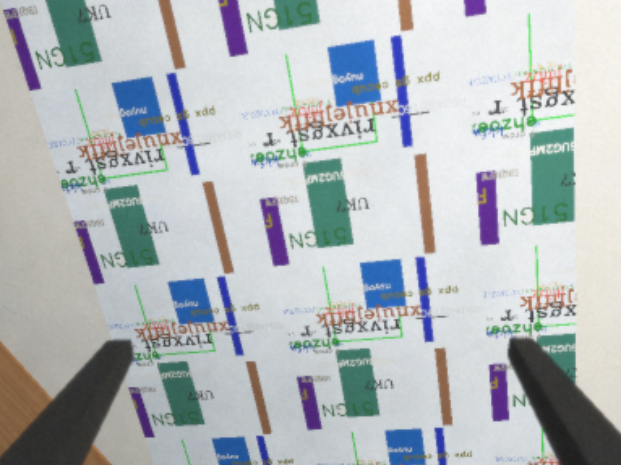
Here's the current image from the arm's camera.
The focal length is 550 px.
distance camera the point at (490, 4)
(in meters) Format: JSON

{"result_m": 0.192}

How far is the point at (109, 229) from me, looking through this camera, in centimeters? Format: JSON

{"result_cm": 24.6}

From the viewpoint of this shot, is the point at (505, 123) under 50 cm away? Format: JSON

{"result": true}

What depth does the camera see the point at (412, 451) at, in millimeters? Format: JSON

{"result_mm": 264}

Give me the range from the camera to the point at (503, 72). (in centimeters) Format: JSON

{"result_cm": 19.9}

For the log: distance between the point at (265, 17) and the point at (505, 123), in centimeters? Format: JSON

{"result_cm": 9.8}

